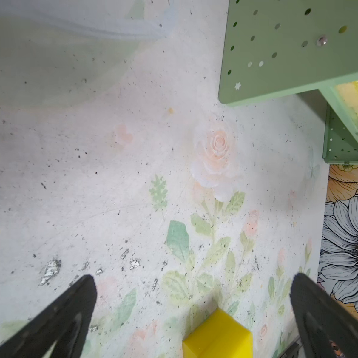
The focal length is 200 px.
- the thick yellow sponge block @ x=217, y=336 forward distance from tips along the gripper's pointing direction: 78 millimeters
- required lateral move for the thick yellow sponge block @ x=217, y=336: right
